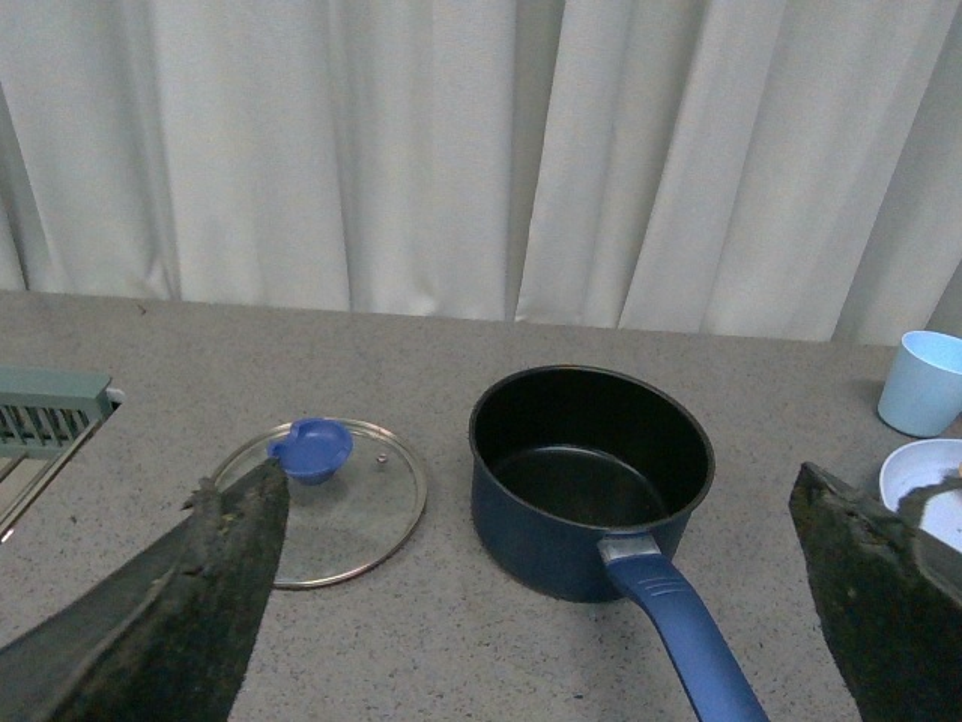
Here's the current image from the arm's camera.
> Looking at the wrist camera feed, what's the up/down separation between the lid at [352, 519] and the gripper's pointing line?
Down 253 mm
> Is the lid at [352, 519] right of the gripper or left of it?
Left
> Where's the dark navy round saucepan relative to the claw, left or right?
Right
